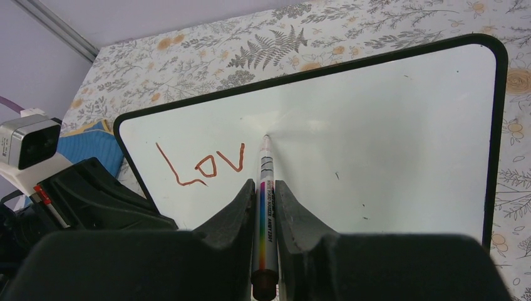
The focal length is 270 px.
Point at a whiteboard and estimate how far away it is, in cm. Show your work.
Pixel: (377, 128)
Edges: (115, 124), (499, 141)
Size in pixels = √((499 - 115)² + (141 - 124)²) = 384 px
Real size ≈ 30.1 cm
Distance = focal length × real size / size in pixels = 270 × 30.1 / 384 = 21.2 cm
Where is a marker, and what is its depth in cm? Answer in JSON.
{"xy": [264, 275], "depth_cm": 9.1}
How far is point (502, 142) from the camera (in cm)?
30.0
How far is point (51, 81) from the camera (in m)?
0.66
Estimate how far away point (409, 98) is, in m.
0.19
